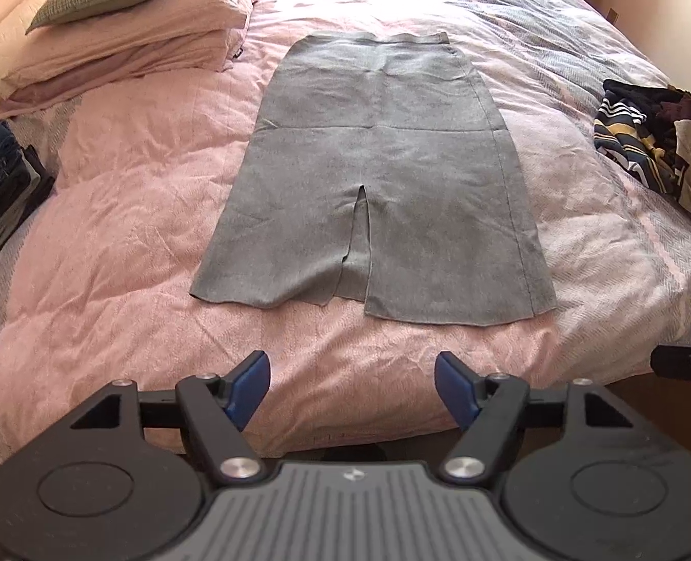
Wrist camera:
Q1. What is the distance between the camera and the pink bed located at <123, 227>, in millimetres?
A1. Approximately 500 mm

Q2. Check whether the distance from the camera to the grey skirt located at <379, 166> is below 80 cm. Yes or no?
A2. Yes

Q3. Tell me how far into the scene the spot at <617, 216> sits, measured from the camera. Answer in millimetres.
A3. Approximately 507 mm

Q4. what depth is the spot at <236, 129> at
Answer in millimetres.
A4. Approximately 603 mm

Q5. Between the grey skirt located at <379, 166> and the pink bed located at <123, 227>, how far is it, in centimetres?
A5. Approximately 39.3 cm

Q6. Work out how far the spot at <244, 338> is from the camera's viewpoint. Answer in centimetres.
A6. Approximately 41.9 cm

